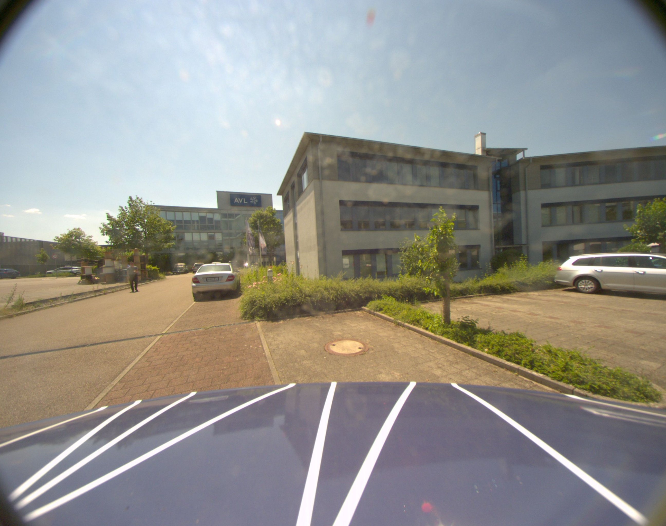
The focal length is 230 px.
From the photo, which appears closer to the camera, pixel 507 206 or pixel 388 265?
pixel 388 265

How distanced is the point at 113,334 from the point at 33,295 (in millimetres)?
14264

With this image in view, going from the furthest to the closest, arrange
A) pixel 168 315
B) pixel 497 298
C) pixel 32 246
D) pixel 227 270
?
1. pixel 32 246
2. pixel 227 270
3. pixel 497 298
4. pixel 168 315

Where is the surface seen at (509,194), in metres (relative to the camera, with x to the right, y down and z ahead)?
(15.54, -6.32, 20.72)

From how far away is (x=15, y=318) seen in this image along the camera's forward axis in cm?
773

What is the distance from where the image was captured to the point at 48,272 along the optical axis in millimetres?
39495

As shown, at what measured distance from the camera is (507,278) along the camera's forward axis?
10.4 m

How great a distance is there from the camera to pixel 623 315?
5.94 meters

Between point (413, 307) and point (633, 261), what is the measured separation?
7.60 m

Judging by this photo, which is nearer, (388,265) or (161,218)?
(388,265)

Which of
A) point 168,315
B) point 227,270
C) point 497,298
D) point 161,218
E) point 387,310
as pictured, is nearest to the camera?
point 387,310

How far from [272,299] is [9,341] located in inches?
240

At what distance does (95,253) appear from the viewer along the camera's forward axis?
3470 cm

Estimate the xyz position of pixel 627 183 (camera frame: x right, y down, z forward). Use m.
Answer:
(24.08, -6.72, 19.22)

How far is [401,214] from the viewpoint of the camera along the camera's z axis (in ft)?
54.7

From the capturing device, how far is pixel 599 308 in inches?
265

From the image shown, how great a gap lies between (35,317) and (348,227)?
1412 cm

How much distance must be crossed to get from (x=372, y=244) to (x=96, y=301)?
15133mm

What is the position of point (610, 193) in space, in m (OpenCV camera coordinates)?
(22.80, -5.97, 19.33)

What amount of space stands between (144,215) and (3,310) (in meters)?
25.3

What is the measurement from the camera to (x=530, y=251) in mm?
19789

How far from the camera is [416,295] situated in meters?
7.64

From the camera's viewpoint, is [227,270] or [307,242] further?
[307,242]
